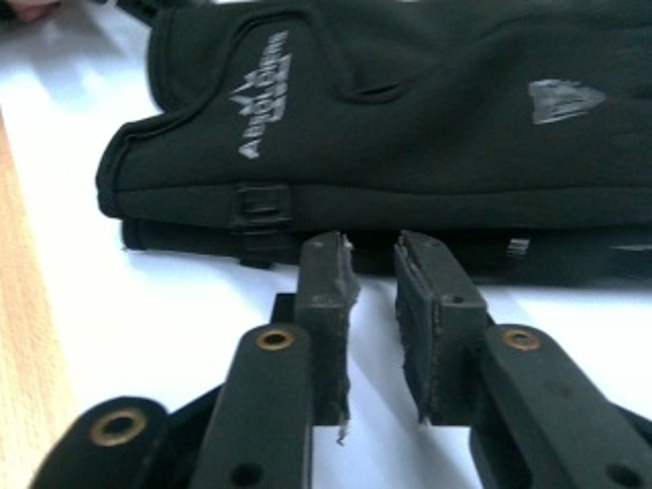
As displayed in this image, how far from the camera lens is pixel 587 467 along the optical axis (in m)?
0.05

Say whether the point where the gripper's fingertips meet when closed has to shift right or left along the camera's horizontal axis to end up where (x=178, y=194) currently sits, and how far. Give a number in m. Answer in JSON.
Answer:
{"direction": "left", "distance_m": 0.051}

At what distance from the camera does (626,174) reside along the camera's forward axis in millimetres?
114

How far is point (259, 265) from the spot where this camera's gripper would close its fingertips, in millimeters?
37

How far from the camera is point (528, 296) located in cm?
11.3

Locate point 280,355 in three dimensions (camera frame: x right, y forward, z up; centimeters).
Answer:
(-0.7, 6.5, -1.6)

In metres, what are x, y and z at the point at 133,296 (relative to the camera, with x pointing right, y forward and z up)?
(-0.062, 0.144, -0.017)

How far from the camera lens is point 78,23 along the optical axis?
0.23 m

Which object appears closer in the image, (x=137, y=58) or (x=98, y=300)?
(x=98, y=300)

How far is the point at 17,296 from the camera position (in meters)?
0.16

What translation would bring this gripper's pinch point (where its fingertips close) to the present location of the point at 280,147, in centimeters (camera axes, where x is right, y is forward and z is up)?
(-2.2, 0.1, 3.1)

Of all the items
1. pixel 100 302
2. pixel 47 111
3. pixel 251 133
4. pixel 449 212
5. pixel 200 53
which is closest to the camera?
pixel 449 212

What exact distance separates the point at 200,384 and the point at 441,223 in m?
0.07

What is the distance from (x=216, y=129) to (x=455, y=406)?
0.10 meters

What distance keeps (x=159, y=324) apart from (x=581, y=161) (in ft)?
0.43

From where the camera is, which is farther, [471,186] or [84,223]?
[84,223]

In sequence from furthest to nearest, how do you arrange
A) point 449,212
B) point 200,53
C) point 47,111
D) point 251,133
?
point 47,111 > point 200,53 > point 251,133 > point 449,212

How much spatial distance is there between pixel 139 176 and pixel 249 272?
0.04 meters

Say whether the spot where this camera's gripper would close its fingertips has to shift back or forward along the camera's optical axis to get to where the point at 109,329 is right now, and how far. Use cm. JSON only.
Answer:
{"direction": "forward", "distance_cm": 2.7}

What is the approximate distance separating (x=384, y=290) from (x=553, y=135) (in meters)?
0.06

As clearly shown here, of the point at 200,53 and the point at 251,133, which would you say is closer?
the point at 251,133

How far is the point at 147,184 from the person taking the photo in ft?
0.41

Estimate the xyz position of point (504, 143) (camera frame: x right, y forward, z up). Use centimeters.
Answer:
(4.9, 12.1, 2.8)

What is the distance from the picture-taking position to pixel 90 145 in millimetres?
184

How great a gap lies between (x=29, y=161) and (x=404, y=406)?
6.94 inches

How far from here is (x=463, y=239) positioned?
0.11 meters

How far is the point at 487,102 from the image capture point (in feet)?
0.38
